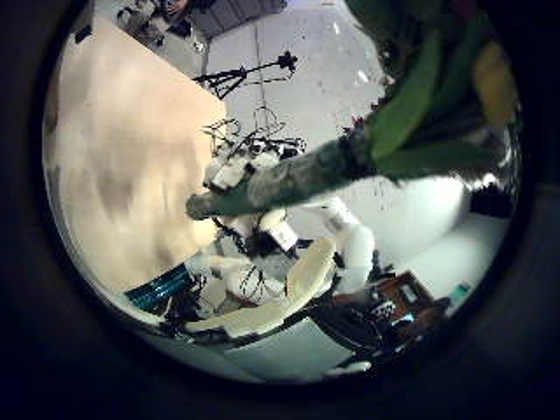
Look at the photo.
**For this image, determine the depth of point (200, 168). Measure in centimeters. Number only.**
53.6

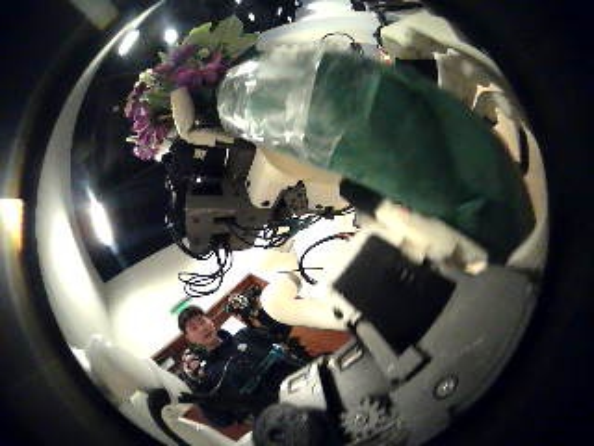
**For this image, determine the depth of point (192, 262). Measure in centimeters. Number only.**
158.5

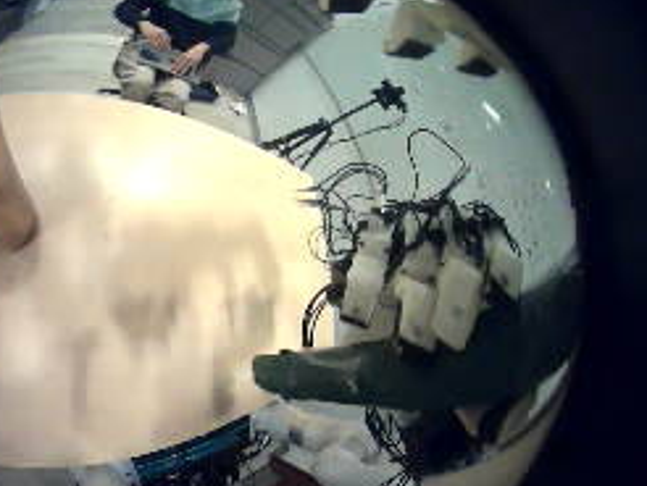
**For this image, determine the depth of point (138, 376). Measure in centimeters. Number only.**
16.4

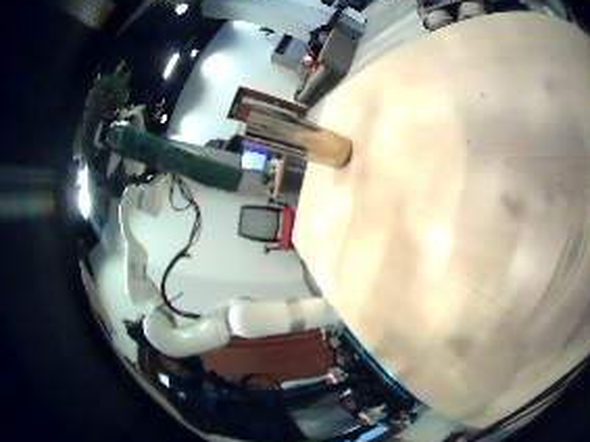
**For this image, determine the depth of point (470, 242). Measure in centimeters. Number only.**
11.1

